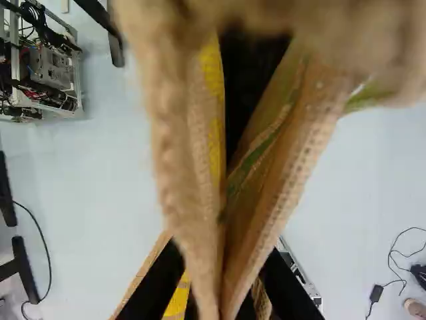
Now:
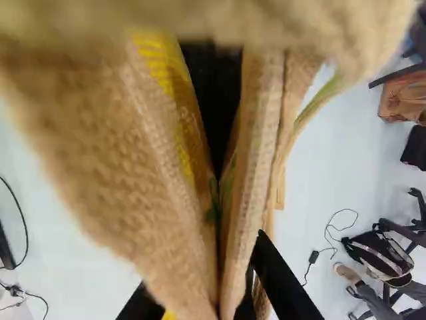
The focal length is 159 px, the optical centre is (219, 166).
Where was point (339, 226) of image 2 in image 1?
[407, 250]
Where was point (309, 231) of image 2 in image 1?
[367, 259]
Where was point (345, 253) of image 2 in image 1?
[418, 286]
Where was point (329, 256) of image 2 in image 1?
[397, 291]
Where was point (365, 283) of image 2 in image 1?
out of view
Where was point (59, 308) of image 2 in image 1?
out of view
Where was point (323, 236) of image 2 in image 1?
[387, 265]
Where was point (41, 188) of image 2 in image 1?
[64, 218]
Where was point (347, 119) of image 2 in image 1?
[397, 114]
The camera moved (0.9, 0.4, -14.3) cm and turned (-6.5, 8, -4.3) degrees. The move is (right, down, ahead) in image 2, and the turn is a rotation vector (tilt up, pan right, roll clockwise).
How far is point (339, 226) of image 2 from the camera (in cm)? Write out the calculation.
Same point in image 1: (407, 250)
Lens distortion: too large to triangulate
Depth ≈ 137.8 cm
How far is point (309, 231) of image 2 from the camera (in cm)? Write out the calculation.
Same point in image 1: (367, 259)
Lens distortion: small
Without the rotation = (367, 259) rotated by (6.5, -8, 4.3) degrees = (318, 237)
Disparity in x = 318 - 309 = 9 px, too small to triangulate
Depth ≈ 136.7 cm
